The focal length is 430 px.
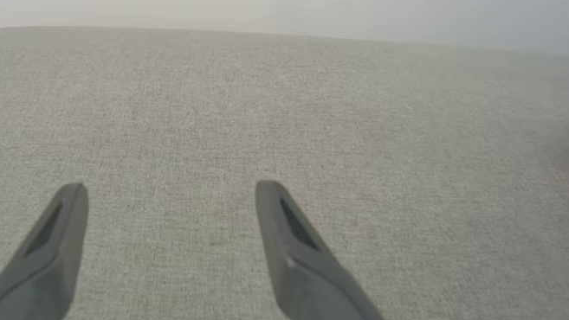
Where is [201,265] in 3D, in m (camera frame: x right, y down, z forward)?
(-0.041, 0.053, 0.213)

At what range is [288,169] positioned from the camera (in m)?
0.271

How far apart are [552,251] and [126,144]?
0.245 meters

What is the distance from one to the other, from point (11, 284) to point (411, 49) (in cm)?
44.0

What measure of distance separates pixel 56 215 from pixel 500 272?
0.726 ft

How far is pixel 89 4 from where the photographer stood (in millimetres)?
601

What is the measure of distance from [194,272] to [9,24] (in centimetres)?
61.9

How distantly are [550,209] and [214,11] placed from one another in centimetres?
50.8

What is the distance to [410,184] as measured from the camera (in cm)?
27.8

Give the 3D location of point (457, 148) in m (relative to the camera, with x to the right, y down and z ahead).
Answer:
(0.110, -0.008, 0.312)

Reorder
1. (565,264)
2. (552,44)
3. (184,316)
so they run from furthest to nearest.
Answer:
(552,44) → (565,264) → (184,316)

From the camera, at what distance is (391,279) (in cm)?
22.7

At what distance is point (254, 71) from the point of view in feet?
1.203

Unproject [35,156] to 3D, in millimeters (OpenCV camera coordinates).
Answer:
(-159, 0, 250)

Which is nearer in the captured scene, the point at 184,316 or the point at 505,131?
the point at 184,316

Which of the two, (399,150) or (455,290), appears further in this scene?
(399,150)

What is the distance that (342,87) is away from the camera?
0.357 m

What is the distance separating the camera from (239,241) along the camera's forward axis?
22.6cm

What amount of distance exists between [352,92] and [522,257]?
0.522ft

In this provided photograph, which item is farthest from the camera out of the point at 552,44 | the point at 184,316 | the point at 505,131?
the point at 552,44

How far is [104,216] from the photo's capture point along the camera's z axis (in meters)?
0.223

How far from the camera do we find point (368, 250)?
0.236 metres

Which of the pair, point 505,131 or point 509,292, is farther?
point 505,131
